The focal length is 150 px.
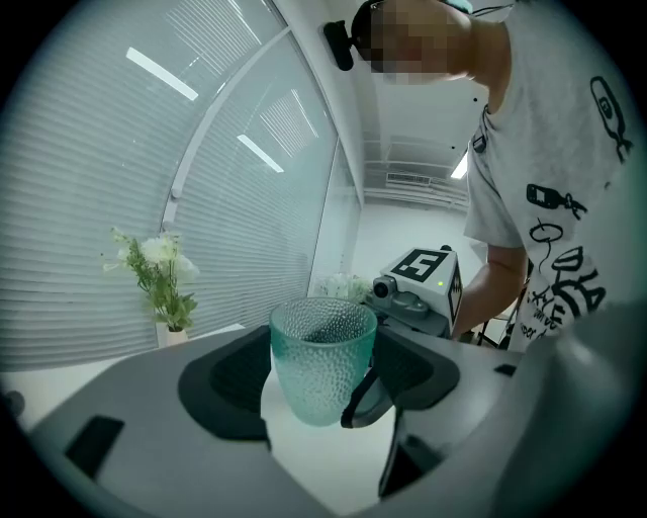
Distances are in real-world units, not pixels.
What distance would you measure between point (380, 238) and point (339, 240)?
1813 mm

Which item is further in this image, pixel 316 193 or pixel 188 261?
pixel 316 193

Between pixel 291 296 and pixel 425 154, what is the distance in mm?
3486

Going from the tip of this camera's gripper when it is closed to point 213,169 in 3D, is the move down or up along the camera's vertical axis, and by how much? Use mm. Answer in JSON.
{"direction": "up", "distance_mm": 365}

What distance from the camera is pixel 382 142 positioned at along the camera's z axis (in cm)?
235.3

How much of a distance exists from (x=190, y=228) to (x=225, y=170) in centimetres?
25.0

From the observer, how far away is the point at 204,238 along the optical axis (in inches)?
17.82

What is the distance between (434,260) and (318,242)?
4.069 feet

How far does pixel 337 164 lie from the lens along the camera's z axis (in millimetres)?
1482

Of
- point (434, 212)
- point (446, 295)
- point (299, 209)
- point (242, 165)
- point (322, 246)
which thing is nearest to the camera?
point (446, 295)

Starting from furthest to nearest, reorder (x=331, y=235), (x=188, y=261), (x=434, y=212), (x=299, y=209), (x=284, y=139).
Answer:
(x=434, y=212) > (x=331, y=235) > (x=299, y=209) > (x=284, y=139) > (x=188, y=261)

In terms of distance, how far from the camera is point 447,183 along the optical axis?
2.751 meters

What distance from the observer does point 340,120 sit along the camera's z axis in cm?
129.4

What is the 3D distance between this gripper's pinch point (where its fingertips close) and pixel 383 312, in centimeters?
7.8

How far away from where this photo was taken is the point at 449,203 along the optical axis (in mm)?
2823

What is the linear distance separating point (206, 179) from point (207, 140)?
0.140 meters

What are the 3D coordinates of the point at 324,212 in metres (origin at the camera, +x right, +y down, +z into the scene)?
(0.004, -0.418, 1.364)

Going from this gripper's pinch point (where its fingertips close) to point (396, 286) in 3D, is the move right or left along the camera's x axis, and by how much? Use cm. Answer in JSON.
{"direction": "right", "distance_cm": 7.5}

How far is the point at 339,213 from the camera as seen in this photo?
1824 millimetres

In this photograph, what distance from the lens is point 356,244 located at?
3500 mm

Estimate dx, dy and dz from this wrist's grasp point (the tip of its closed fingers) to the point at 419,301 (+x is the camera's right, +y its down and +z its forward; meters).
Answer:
(0.088, -0.010, 0.025)

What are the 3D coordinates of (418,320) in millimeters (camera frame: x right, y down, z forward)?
(91, 60, 127)

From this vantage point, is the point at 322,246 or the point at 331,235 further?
the point at 331,235

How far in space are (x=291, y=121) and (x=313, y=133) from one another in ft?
0.988

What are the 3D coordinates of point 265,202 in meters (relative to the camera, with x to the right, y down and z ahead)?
(-0.286, -0.274, 0.698)

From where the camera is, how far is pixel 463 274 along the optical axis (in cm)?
292.0

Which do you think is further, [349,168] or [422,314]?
[349,168]
